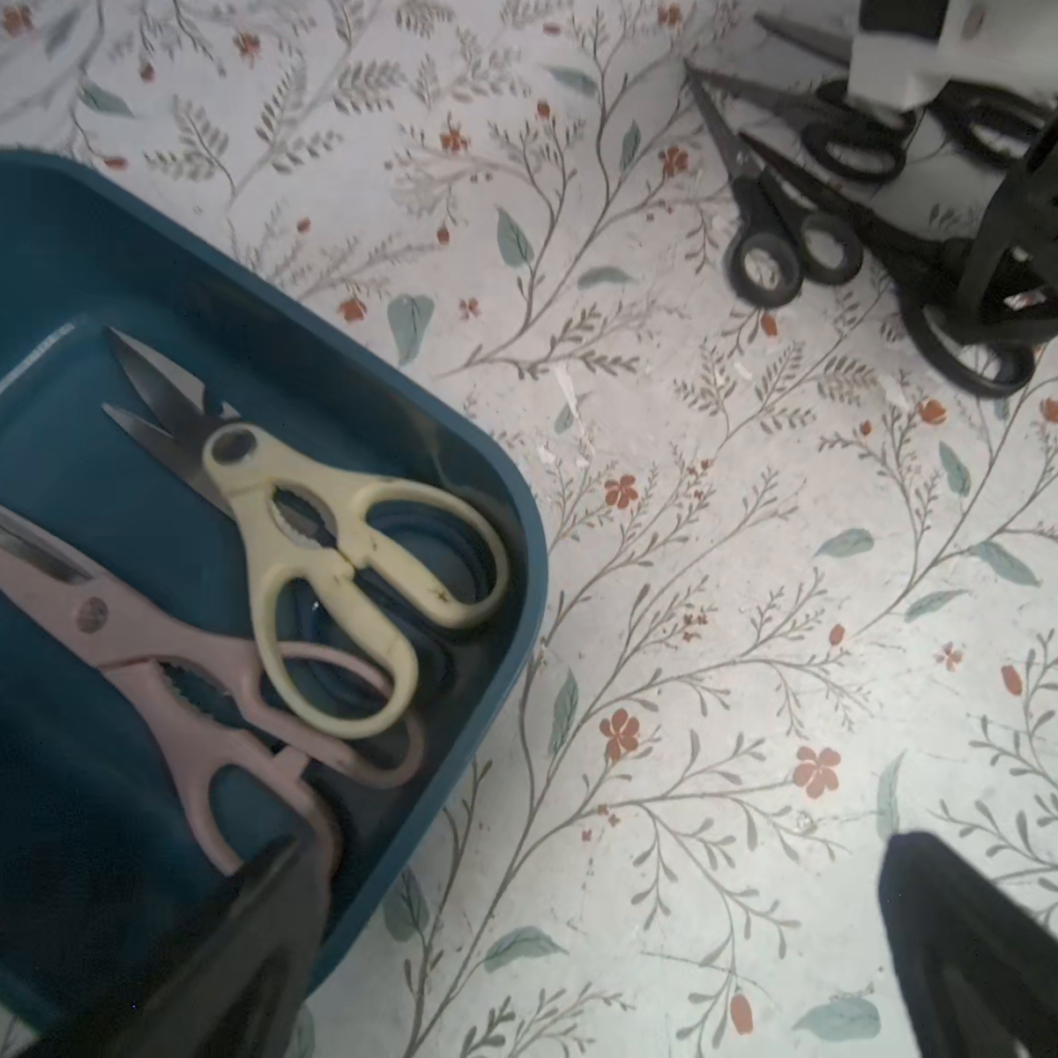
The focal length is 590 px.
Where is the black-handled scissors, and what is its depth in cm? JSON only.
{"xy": [852, 141], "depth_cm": 29.8}
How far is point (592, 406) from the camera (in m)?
0.252
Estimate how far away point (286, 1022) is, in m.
0.086
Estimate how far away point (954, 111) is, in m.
0.303
